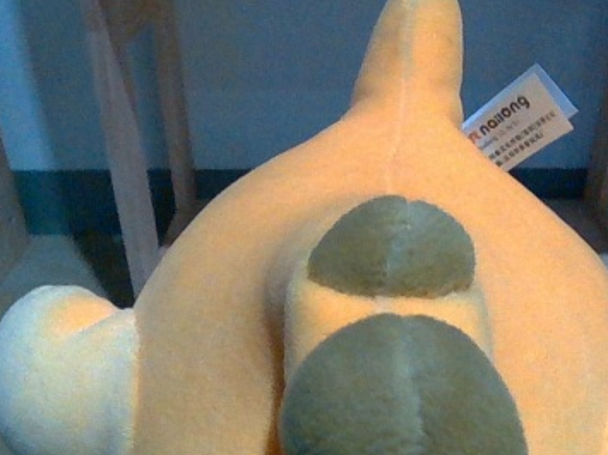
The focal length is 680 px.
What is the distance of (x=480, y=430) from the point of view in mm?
62

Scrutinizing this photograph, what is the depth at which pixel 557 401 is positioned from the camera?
0.12m

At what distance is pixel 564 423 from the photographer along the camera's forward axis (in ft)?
0.41

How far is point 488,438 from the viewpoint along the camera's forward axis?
62mm

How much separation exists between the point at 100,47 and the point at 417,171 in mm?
608

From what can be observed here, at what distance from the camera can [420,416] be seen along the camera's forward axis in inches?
2.41

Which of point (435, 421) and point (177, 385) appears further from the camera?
point (177, 385)

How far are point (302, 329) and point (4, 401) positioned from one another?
0.11 m

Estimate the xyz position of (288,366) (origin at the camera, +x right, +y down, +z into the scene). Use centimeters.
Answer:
(-0.2, 1.6, 7.9)

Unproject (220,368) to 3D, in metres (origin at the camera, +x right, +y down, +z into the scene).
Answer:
(-0.015, 0.026, 0.123)

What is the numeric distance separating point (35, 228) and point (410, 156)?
1137mm

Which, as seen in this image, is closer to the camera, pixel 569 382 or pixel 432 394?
pixel 432 394

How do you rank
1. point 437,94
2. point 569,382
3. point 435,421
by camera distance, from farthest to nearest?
point 437,94 → point 569,382 → point 435,421

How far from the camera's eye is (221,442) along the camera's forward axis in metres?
0.12

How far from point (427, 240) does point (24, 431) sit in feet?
0.39

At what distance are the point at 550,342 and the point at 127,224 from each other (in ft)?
2.38

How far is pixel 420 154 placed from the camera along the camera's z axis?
16.2 centimetres

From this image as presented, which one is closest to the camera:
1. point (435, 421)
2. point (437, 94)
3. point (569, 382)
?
point (435, 421)

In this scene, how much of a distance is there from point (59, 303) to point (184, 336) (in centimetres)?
5.3

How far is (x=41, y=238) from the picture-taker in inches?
45.16

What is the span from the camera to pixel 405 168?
0.16 m

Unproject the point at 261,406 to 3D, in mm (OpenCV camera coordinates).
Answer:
(-7, 30, 113)
